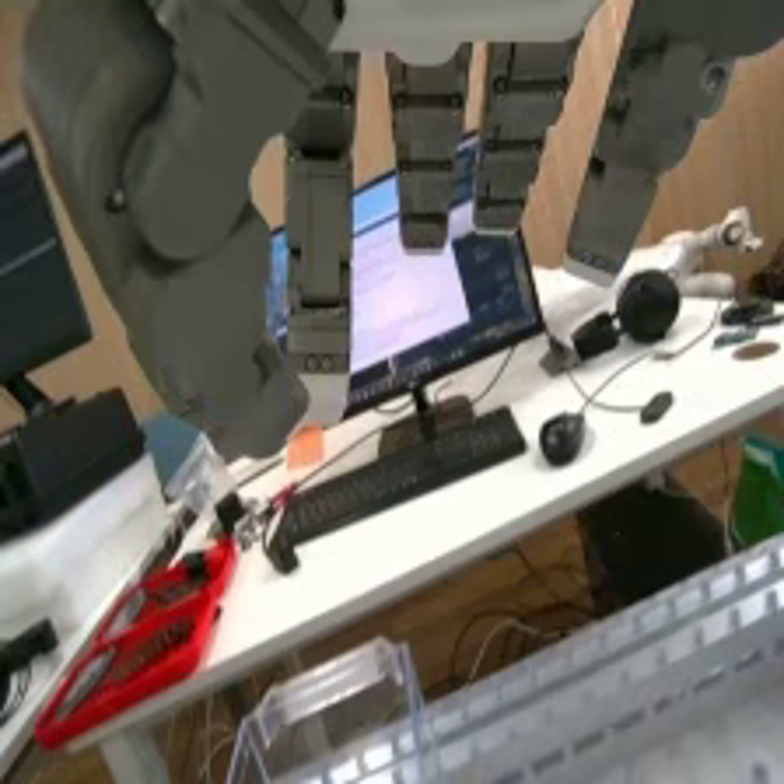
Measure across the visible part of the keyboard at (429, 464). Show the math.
Actual span ≈ 42.7 cm
Edges: (279, 527), (515, 429)
Apparent span = √((515 - 279)² + (527 - 429)²) = 256 px
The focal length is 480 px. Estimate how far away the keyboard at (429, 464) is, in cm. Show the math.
Distance from the camera = focal length · actual span / apparent span = 480 · 42.7 / 256 = 80.1 cm
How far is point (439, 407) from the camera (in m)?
1.037
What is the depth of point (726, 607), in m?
0.307
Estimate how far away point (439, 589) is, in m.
1.969
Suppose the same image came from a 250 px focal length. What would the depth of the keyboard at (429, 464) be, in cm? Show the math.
Distance from the camera = focal length · actual span / apparent span = 250 · 42.7 / 256 = 41.7 cm
